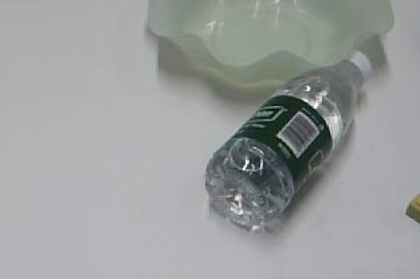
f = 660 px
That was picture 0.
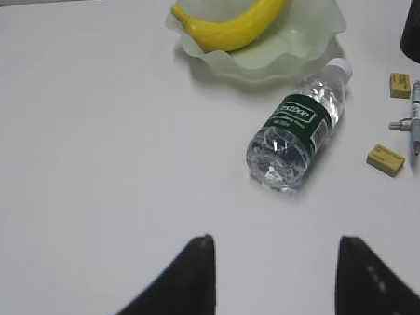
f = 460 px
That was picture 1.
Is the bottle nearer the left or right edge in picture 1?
Right.
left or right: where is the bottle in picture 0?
Right.
